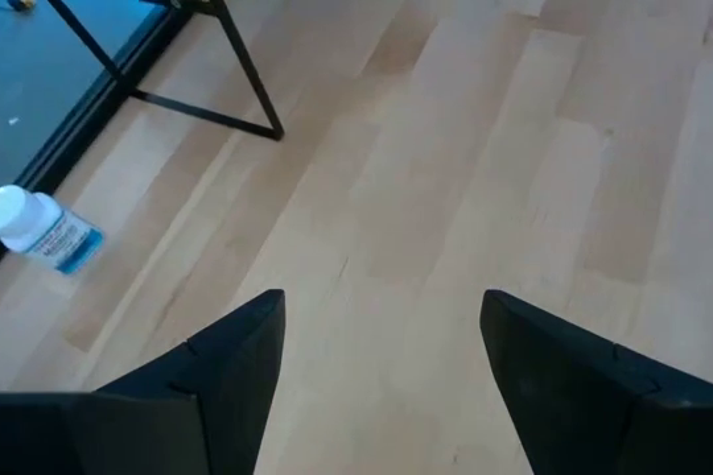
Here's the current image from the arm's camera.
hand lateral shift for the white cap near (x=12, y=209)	Left: 26.7 centimetres.
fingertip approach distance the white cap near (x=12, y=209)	21.8 centimetres.
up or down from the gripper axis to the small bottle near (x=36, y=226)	Down.
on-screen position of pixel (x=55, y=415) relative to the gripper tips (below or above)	Below.
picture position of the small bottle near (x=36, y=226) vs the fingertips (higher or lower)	Higher.
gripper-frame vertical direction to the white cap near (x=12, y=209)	Down.
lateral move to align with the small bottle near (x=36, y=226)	Left: 25.7 centimetres.
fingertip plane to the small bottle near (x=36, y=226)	22.5 centimetres.
